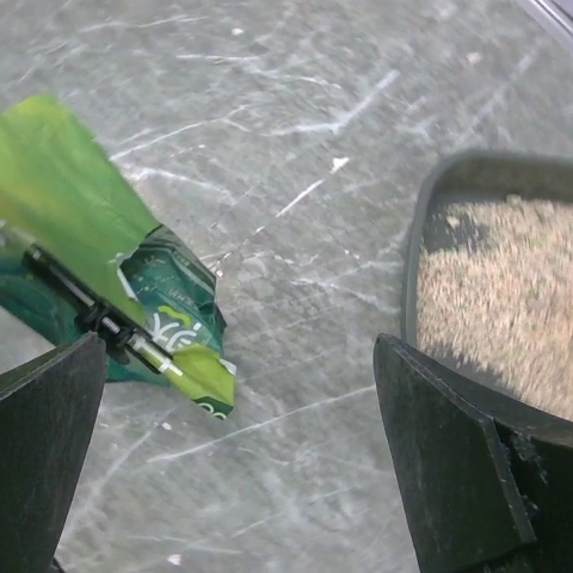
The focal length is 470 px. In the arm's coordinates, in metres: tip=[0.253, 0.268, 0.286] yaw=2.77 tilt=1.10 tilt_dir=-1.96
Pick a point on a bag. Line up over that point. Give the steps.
Bag: pixel (43, 214)
Going straight down, the gripper lands at: (240, 373)
Offset right in the picture ≈ -0.117 m
Offset up in the picture ≈ 0.086 m
Picture right, in the arm's axes = (cos(yaw), sin(yaw)) = (cos(2.77), sin(2.77)) = (-0.932, 0.363)
Picture up, in the arm's axes = (-sin(yaw), cos(yaw)) = (-0.363, -0.932)
Move = offset right * picture right + offset up * picture up = -0.117 * (-0.932, 0.363) + 0.086 * (-0.363, -0.932) = (0.078, -0.123) m
Goal = tip + move = (0.253, 0.268) + (0.078, -0.123) = (0.331, 0.145) m
Length of the move = sqrt(0.078^2 + (-0.123)^2) = 0.146 m
Lined up before moving (within 0.02 m)? 0.146 >= 0.02, so no
